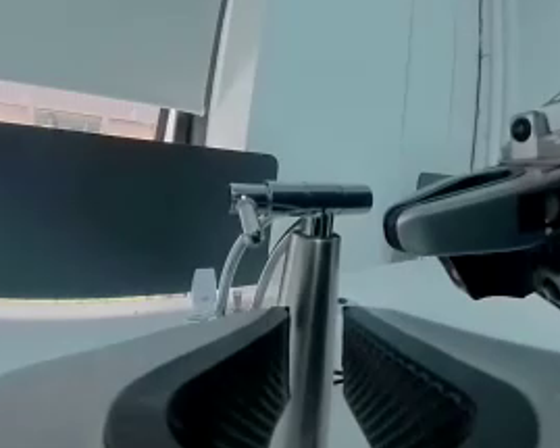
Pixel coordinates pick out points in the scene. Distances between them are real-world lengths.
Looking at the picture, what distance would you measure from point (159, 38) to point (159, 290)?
0.54 metres

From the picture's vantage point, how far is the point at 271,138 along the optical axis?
0.66 m

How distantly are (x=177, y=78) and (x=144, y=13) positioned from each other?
16.7 centimetres

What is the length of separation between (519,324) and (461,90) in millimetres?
924

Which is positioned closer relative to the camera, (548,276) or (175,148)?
(548,276)

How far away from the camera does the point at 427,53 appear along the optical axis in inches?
34.20

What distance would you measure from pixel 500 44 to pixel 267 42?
3.681 ft

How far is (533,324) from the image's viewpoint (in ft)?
1.60

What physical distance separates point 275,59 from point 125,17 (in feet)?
1.15

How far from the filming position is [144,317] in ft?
1.56

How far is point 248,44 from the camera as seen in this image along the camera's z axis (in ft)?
1.99

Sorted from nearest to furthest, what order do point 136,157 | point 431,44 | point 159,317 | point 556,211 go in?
point 556,211, point 136,157, point 159,317, point 431,44

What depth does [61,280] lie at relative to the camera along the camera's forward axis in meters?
0.42

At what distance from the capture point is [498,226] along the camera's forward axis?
0.12 meters

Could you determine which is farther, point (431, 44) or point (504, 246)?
point (431, 44)

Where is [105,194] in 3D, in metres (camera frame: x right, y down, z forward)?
(-0.245, -0.033, 0.424)

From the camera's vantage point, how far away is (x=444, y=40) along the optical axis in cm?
90.7

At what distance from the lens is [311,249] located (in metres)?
0.13

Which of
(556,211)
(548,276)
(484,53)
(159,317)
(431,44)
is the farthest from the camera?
(484,53)

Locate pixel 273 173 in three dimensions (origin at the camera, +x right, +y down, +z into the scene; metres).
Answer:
(-0.012, -0.087, 0.548)

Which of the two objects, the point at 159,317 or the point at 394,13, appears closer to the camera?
the point at 159,317

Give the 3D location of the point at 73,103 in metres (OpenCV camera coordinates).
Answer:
(-0.592, -0.310, 0.784)

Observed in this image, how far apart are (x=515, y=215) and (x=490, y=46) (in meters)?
1.41
